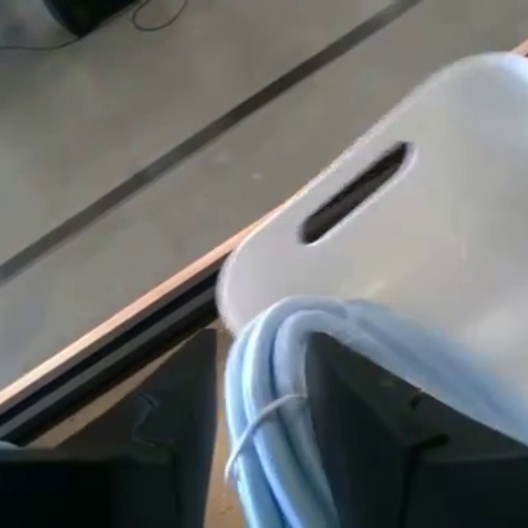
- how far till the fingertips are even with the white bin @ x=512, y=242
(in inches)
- Around 4.2 inches forward.
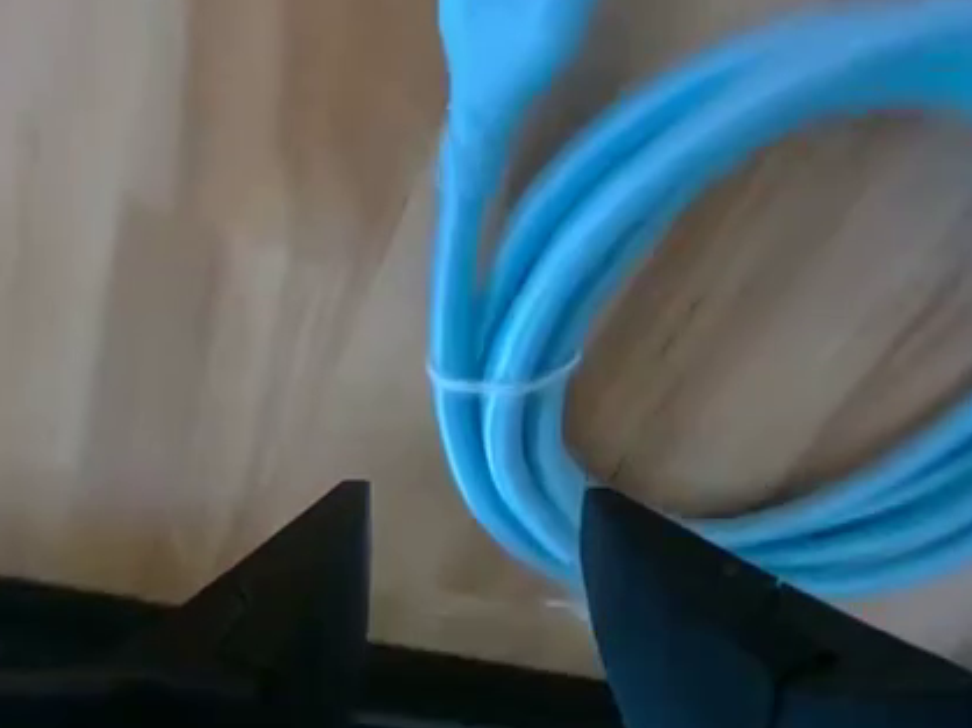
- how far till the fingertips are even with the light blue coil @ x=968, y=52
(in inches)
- Around 0.9 inches forward.
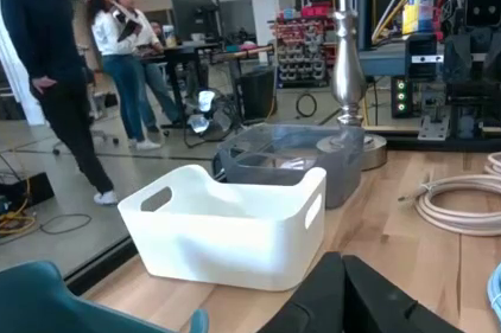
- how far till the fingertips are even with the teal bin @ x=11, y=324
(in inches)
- Around 5.6 inches forward.
